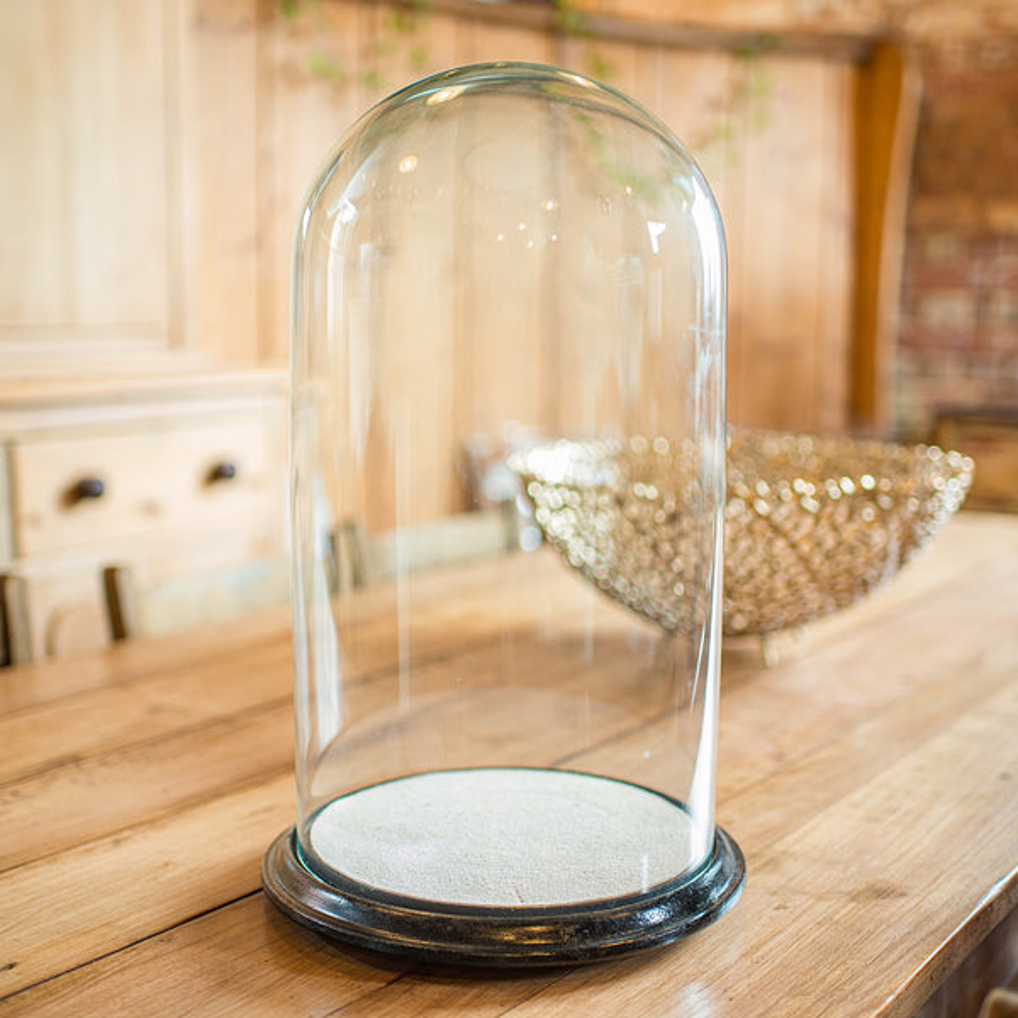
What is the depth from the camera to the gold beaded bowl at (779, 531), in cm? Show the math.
Opposite edges: (510, 467), (971, 467)
Actual size across the view ≈ 39.8 cm
Apparent size = 971 - 510 = 461 px
Focal length ≈ 1220 px
Distance from the camera = focal length × actual size / apparent size = 1220 × 39.8 / 461 = 105.3 cm
